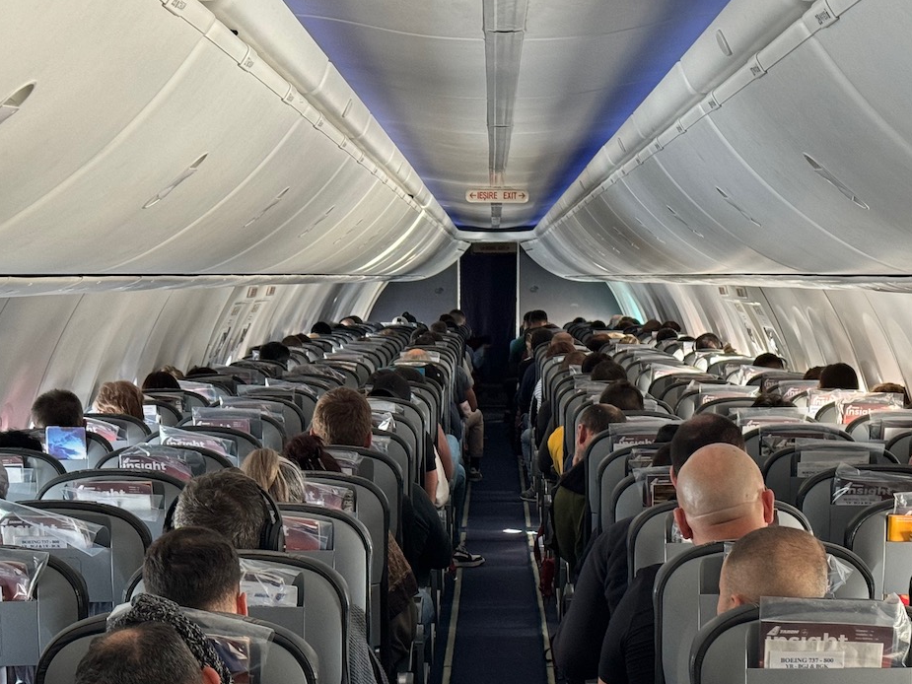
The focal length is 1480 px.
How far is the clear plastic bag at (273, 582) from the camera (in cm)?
465.6
